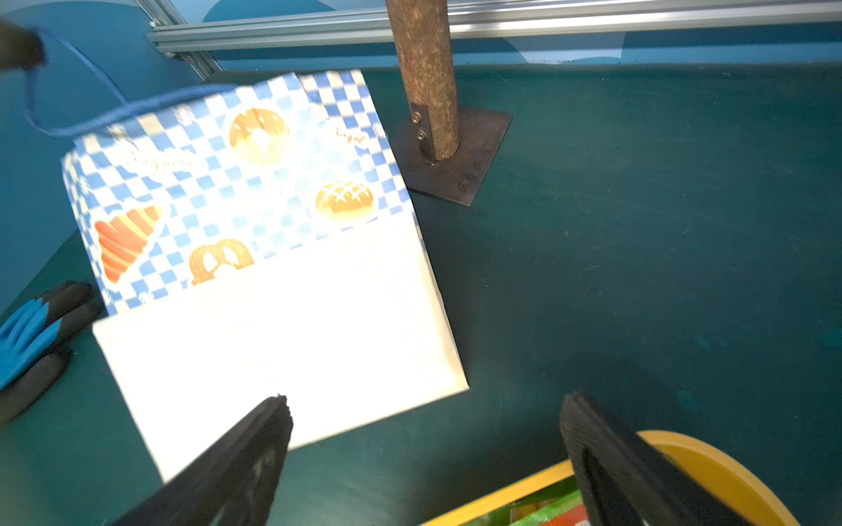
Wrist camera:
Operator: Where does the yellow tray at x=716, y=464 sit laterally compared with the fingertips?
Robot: right: 0.152 m
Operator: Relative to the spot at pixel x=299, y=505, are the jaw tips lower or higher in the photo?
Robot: higher
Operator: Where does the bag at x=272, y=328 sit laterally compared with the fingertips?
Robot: left: 0.113 m
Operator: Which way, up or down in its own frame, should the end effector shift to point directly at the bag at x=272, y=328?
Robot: down
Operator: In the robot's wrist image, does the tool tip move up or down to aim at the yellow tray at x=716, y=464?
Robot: down
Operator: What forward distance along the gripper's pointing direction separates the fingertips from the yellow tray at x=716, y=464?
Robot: 0.029 m
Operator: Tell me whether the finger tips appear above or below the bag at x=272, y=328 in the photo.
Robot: below
